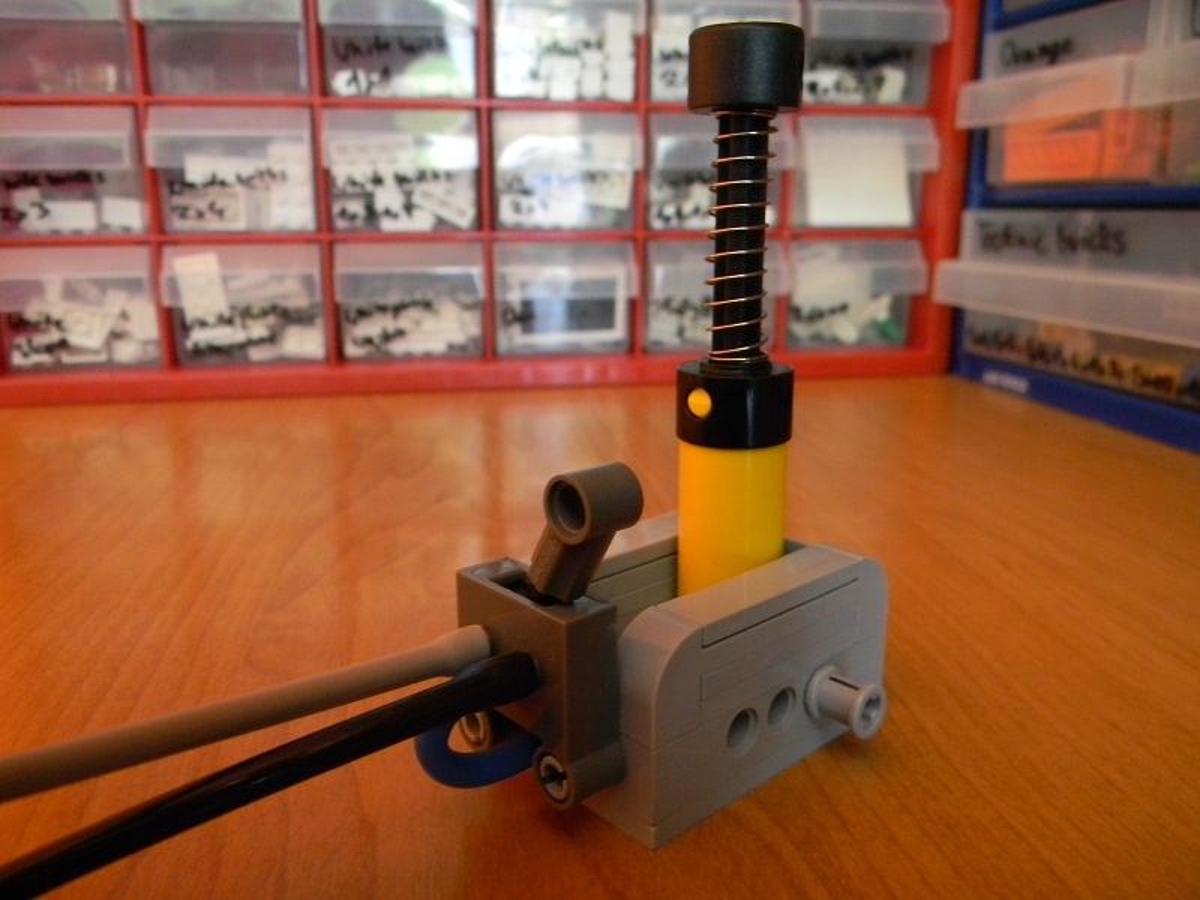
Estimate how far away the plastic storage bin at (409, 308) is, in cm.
42.1
